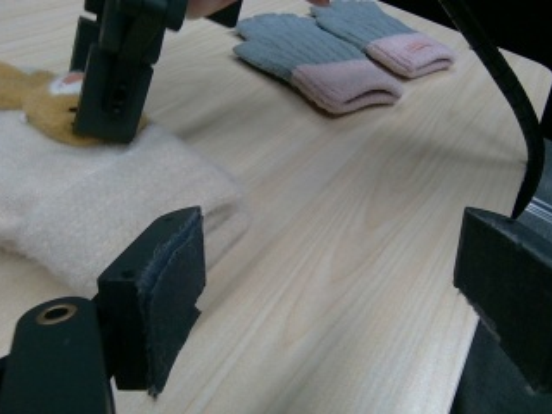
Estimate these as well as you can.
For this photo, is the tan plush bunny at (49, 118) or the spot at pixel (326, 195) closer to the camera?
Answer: Between the tan plush bunny at (49, 118) and the spot at pixel (326, 195), the one that comes first in depth is the tan plush bunny at (49, 118).
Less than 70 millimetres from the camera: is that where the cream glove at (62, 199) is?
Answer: No.
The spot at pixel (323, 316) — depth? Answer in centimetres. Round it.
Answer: The range from the camera to the spot at pixel (323, 316) is 17 centimetres.
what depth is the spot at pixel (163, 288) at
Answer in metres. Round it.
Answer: Looking through the camera, the spot at pixel (163, 288) is about 0.07 metres away.
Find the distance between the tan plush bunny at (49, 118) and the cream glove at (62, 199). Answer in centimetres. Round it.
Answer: The distance of the tan plush bunny at (49, 118) from the cream glove at (62, 199) is about 4 centimetres.
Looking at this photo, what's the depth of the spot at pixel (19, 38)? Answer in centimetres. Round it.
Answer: Seen from the camera, the spot at pixel (19, 38) lies at a depth of 29 centimetres.
